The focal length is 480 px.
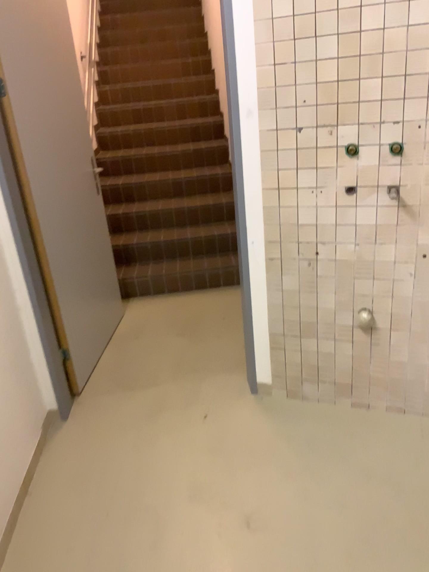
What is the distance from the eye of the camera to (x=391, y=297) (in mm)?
1907

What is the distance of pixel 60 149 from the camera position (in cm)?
243

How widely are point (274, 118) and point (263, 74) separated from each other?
163 mm

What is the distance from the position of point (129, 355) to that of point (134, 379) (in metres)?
0.28

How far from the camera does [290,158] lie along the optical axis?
1.84m

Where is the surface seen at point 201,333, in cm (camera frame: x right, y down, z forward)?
(-8, 34, 303)

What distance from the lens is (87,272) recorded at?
8.95 ft

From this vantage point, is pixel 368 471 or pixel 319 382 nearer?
pixel 368 471

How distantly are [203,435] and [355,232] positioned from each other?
1.10 meters

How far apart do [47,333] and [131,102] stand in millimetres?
3193

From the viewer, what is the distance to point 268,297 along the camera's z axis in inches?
82.9

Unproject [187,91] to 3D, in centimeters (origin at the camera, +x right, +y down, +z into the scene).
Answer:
(-26, -189, 480)

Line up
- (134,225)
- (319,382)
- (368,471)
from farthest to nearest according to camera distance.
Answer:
(134,225) → (319,382) → (368,471)

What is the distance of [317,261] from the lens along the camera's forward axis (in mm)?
1957

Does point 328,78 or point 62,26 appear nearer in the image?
point 328,78

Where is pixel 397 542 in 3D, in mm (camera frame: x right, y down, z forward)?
(601, 859, 1561)

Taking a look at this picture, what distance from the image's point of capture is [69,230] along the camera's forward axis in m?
2.49

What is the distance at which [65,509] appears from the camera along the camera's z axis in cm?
181

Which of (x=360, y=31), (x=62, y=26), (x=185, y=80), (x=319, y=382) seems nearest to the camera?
(x=360, y=31)

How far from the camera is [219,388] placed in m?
2.45

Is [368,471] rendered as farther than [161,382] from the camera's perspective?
No

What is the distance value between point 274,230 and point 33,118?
1193 millimetres

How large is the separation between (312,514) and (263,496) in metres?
0.19
